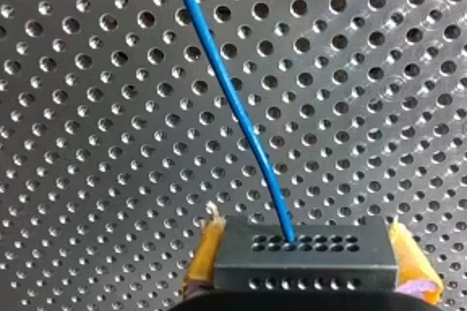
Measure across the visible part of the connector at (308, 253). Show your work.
True span ≈ 4.0 cm
Edge pixels: (216, 252), (393, 254)
Apparent span = sqrt((393 - 216)^2 + (254 - 252)^2) = 177 px
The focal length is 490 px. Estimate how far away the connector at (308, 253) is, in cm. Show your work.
Distance from the camera = focal length * true span / apparent span = 490 * 4.0 / 177 = 11.1 cm
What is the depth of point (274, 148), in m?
0.304
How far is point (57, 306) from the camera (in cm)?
38.7
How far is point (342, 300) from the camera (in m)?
0.086
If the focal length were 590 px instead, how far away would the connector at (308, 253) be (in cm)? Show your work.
Distance from the camera = focal length * true span / apparent span = 590 * 4.0 / 177 = 13.3 cm
